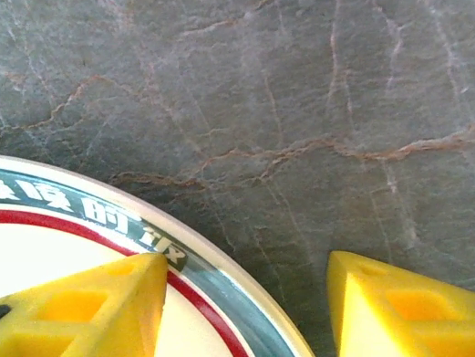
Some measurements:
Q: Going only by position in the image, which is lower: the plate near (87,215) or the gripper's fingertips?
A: The gripper's fingertips
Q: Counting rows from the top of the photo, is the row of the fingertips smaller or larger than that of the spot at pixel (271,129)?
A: Larger
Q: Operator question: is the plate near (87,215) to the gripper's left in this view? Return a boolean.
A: True
